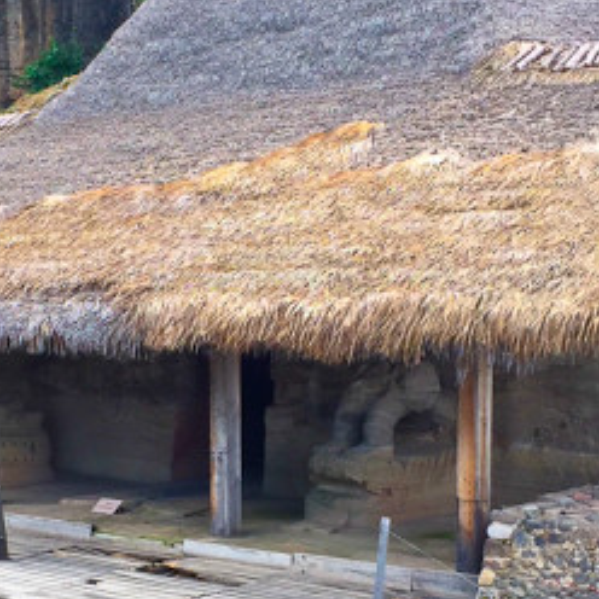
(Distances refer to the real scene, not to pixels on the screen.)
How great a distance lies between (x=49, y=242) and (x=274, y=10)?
303cm

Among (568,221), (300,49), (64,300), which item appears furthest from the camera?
(300,49)

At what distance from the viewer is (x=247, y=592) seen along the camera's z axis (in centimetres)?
699

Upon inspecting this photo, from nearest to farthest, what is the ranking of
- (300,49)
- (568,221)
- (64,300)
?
(568,221) → (64,300) → (300,49)

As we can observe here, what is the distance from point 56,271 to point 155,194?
0.97 metres

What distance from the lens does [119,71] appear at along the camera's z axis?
1133cm

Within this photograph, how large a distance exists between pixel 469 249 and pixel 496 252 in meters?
0.16

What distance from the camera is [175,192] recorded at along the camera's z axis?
8822 millimetres

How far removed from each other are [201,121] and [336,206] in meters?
2.53

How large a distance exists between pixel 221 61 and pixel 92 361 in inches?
105

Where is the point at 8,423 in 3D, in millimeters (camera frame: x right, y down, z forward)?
(-2434, 1035, 10556)

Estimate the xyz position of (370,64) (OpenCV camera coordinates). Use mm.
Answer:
(517, -1714, 9720)

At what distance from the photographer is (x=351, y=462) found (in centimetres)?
846

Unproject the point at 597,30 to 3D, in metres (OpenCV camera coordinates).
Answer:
(2.12, -1.90, 9.52)

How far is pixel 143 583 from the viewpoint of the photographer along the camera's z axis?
725 centimetres

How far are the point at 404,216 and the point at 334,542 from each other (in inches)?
86.5

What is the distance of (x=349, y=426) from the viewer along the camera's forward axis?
8741 mm

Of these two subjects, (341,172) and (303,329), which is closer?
(303,329)

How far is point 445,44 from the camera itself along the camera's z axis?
943 cm

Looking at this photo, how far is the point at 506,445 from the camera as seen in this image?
855cm

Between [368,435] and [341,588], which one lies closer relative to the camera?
[341,588]

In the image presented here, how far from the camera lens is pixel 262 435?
441 inches

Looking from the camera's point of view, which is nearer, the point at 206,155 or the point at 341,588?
the point at 341,588
